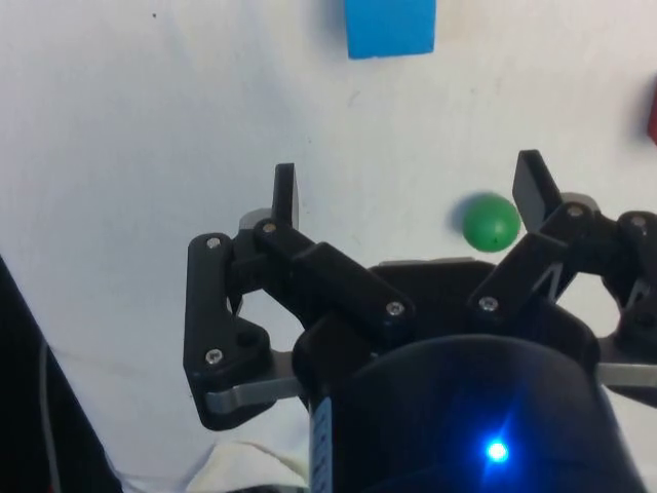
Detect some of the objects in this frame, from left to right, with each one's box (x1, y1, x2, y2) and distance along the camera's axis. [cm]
white cloth: [186, 443, 308, 493], 74.2 cm
blue block: [345, 0, 436, 59], 34.5 cm
green ball: [463, 194, 520, 253], 46.5 cm

